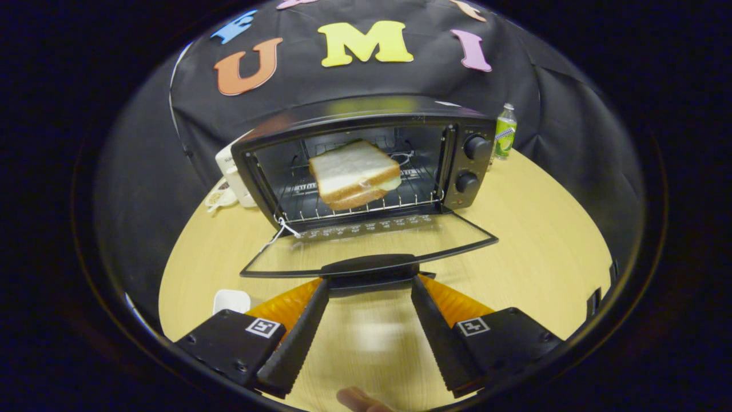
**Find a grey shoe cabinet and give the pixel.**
I'd need a view that shows the grey shoe cabinet, and this one doesn't.

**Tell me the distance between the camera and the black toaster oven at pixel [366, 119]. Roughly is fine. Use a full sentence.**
The depth of the black toaster oven at pixel [366, 119] is 15 centimeters.

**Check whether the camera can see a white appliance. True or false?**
true

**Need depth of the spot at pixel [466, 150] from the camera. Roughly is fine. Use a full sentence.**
Measured from the camera, the spot at pixel [466, 150] is 19 centimeters away.

